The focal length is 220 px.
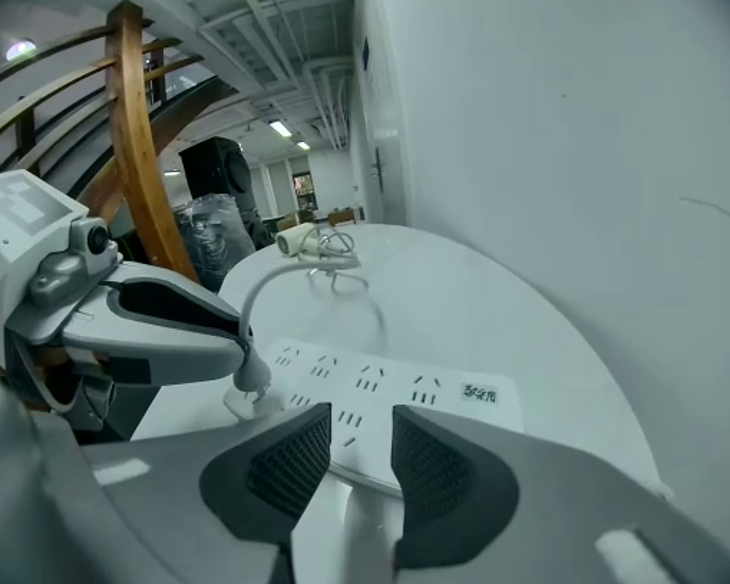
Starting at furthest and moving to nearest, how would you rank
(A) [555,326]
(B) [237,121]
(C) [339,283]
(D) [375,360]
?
(B) [237,121]
(C) [339,283]
(A) [555,326]
(D) [375,360]

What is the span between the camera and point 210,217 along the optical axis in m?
1.243

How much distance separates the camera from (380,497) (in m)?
0.105

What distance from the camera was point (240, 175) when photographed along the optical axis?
202.6cm

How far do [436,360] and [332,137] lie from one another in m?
4.476

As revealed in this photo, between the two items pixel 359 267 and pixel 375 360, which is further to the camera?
pixel 359 267

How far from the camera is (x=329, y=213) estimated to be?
162.46 inches

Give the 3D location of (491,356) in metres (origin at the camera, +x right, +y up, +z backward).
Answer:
(0.125, -0.063, -0.192)

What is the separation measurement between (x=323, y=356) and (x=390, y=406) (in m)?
0.077

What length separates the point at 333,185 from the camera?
3992 mm

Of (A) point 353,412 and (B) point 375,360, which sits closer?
(A) point 353,412

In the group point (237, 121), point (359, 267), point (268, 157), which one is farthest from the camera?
point (268, 157)

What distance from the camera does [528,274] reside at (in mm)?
286

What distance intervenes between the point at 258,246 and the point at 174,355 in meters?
2.661

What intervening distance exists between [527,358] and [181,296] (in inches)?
11.58

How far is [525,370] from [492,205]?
0.977 ft

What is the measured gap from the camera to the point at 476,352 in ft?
0.657

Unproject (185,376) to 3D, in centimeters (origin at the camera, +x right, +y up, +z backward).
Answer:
(-9.6, -4.4, -9.2)

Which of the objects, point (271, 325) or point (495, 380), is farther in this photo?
point (271, 325)

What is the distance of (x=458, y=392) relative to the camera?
0.449ft

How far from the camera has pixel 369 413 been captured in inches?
5.27

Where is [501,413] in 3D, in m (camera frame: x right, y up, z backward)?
(0.089, -0.078, -0.116)

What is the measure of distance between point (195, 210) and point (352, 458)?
1624 mm
